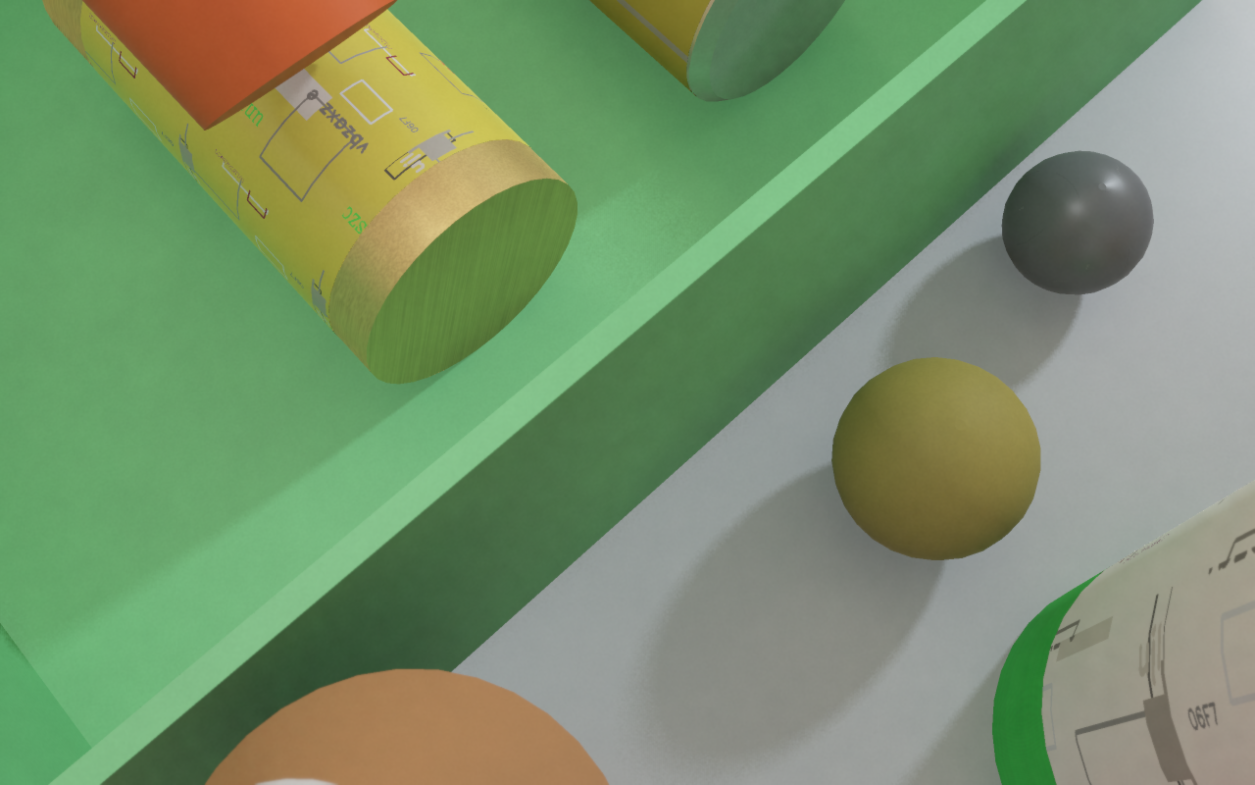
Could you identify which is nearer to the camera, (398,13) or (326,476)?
(326,476)

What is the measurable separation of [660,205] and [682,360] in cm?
11.6

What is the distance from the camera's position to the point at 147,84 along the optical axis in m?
0.311

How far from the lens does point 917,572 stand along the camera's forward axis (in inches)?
12.71

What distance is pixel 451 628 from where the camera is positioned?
0.918ft

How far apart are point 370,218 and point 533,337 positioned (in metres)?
0.075

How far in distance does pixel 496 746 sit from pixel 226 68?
154 mm

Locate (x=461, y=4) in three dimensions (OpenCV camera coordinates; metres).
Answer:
(-0.053, -0.124, 0.385)

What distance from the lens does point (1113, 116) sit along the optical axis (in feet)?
1.227

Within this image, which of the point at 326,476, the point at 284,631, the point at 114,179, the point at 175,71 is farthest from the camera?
the point at 114,179

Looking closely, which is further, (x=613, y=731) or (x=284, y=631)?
(x=613, y=731)

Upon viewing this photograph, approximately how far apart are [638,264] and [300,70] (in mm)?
111

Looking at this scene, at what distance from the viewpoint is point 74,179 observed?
1.190ft

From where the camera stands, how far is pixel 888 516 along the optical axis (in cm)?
29.1

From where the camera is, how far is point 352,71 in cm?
29.4

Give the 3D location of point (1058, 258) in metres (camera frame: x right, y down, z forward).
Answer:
(0.116, -0.036, 0.325)

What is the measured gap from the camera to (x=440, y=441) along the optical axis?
0.333m

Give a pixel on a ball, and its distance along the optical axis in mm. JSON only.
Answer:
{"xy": [1078, 223], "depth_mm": 319}
